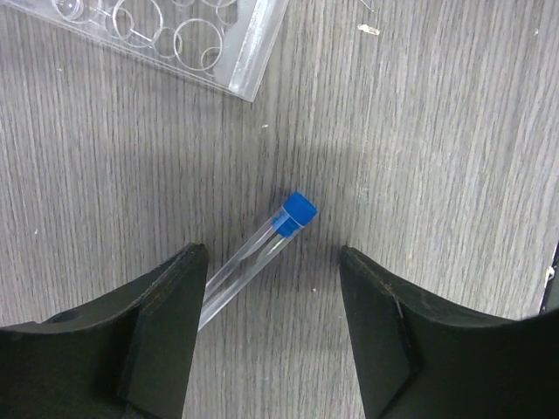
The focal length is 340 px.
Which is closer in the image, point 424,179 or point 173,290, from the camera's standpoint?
point 173,290

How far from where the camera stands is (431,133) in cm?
14.0

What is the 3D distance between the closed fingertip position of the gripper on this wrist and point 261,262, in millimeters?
8

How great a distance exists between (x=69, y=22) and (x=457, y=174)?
0.545ft

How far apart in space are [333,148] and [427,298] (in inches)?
2.91

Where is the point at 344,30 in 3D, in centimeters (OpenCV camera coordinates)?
(2.5, -7.0, 13.1)

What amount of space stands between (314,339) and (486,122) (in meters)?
0.121

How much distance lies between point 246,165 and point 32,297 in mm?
118

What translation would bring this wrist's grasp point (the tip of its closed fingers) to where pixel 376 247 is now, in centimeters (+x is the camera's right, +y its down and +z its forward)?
(4.6, -0.2, 0.3)

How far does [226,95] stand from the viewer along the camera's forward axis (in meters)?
0.137

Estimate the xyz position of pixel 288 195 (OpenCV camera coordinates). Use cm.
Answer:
(0.4, -0.7, 14.6)

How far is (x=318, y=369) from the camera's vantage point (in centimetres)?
16.7

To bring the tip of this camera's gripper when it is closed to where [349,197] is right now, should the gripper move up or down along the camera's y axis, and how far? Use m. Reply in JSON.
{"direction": "up", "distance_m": 0.024}

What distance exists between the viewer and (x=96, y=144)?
14.1 centimetres

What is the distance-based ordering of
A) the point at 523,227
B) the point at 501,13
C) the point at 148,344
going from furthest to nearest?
the point at 523,227 → the point at 501,13 → the point at 148,344

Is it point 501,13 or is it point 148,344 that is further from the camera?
point 501,13

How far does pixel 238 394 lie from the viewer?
0.170m

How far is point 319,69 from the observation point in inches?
5.28

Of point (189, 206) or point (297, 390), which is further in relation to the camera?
point (297, 390)

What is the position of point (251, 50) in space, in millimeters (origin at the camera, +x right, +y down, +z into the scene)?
(-11, -62, 132)

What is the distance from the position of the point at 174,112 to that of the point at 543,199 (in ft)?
0.529

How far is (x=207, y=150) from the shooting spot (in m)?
0.142

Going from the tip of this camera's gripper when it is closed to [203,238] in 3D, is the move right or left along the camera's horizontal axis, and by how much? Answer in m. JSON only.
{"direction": "left", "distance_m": 0.030}

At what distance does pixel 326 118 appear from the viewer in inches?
5.46

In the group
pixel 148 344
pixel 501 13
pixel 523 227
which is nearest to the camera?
pixel 148 344

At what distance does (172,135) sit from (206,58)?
33 millimetres

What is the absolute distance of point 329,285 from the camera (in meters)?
0.156
